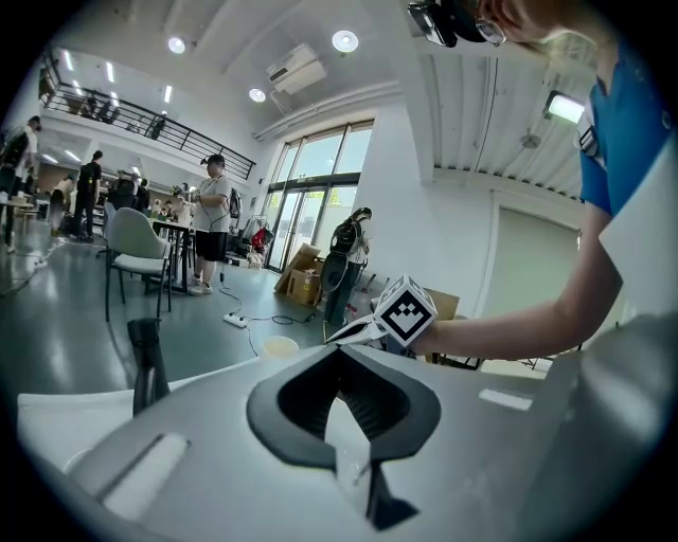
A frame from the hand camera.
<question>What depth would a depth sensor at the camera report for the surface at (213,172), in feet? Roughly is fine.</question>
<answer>5</answer>
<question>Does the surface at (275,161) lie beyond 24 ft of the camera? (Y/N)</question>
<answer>N</answer>
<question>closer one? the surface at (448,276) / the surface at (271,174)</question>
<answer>surface at (448,276)</answer>
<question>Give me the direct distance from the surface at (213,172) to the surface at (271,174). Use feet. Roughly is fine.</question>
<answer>13</answer>
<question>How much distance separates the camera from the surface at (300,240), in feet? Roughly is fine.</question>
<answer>13</answer>
